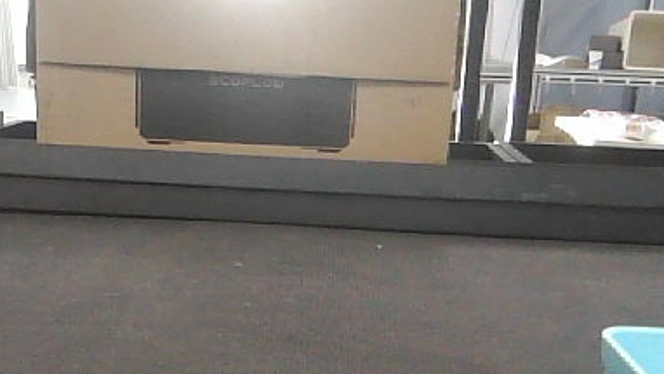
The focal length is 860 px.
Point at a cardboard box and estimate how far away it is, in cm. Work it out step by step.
Pixel: (329, 63)
Endpoints: (36, 43), (453, 60)
Size in the image = √((453 - 36)² + (60 - 43)²) = 417 px
True size ≈ 45.5 cm
Depth = focal length · true size / size in the image = 860 · 45.5 / 417 = 93.8 cm
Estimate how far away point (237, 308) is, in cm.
69.6
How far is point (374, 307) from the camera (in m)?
0.709
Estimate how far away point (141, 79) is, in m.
0.946
